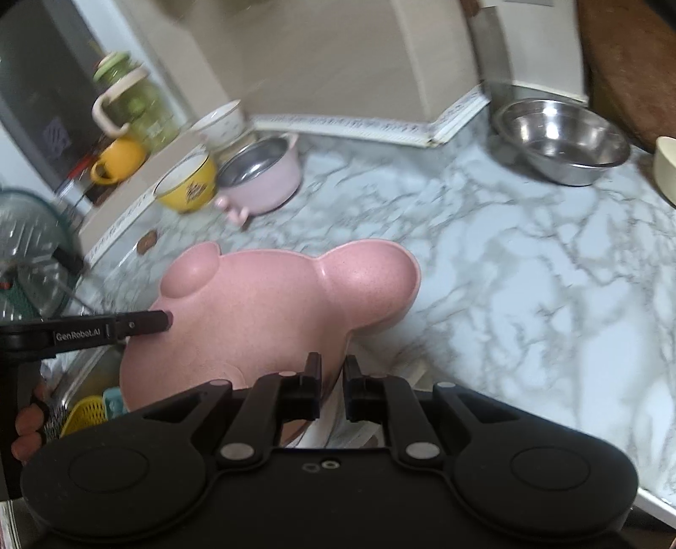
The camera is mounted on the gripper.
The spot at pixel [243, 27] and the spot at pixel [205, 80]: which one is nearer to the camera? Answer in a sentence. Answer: Of the spot at pixel [243, 27] and the spot at pixel [205, 80], the one in front from the camera's view is the spot at pixel [243, 27].
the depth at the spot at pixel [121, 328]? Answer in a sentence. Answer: In this image, the depth of the spot at pixel [121, 328] is roughly 0.181 m.
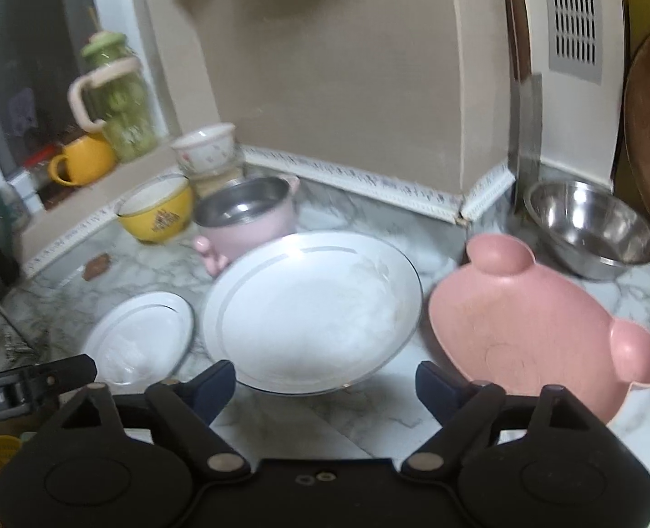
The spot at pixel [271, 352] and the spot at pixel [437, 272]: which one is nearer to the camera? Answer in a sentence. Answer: Of the spot at pixel [271, 352] and the spot at pixel [437, 272], the one in front from the camera's view is the spot at pixel [271, 352].
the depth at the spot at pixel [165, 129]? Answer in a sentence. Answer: In this image, the depth of the spot at pixel [165, 129] is roughly 0.602 m.
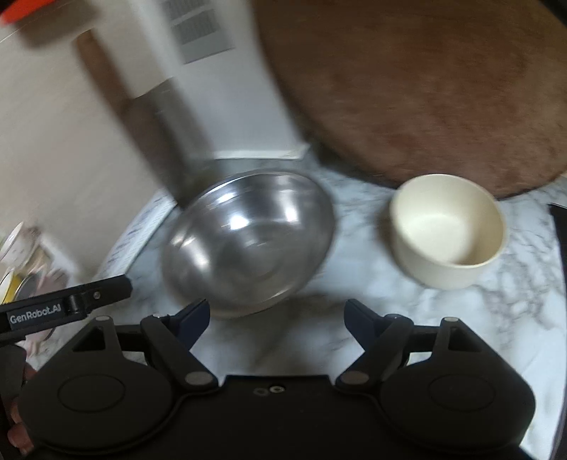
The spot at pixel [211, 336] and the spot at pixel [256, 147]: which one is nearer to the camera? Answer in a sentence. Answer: Of the spot at pixel [211, 336] and the spot at pixel [256, 147], the one in front from the camera's view is the spot at pixel [211, 336].
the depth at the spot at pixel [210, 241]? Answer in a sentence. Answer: In this image, the depth of the spot at pixel [210, 241] is roughly 0.305 m.
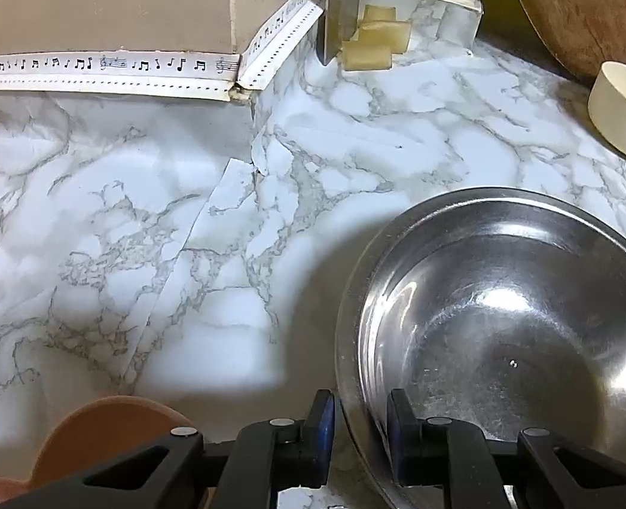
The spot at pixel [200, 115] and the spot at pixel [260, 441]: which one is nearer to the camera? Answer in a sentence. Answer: Of the spot at pixel [200, 115] and the spot at pixel [260, 441], the one in front from the camera's view is the spot at pixel [260, 441].
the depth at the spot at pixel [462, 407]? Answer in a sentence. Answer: In this image, the depth of the spot at pixel [462, 407] is roughly 0.176 m.
